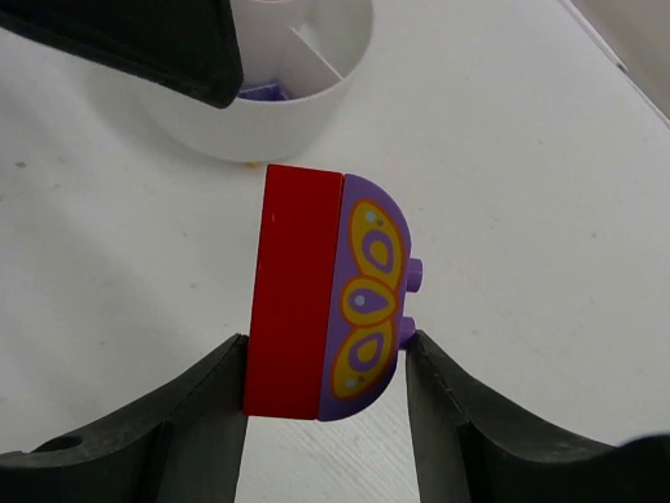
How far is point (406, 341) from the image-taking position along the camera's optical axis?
0.435 feet

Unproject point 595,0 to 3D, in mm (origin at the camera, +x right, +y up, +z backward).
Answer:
(268, 258, -528)

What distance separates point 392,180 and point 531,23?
0.790 feet

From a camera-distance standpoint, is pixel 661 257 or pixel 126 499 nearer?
pixel 126 499

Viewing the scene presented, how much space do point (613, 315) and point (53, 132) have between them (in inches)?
17.43

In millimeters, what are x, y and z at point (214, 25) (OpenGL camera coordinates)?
(-32, 59, -138)

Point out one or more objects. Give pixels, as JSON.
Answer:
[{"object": "dish", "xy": [280, 93]}]

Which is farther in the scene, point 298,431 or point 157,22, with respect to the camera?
point 298,431

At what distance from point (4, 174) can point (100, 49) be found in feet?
0.82

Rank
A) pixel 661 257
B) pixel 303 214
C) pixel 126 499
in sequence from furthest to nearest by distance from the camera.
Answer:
pixel 661 257
pixel 303 214
pixel 126 499

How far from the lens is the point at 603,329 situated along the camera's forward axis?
16.19 inches

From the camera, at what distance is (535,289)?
405mm

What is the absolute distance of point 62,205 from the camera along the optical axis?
32.4cm

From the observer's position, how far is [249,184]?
0.36 meters

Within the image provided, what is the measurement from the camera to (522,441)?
0.230ft

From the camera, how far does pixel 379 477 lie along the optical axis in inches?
12.80

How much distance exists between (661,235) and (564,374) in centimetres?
18.1

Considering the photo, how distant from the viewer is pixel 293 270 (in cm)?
12.7
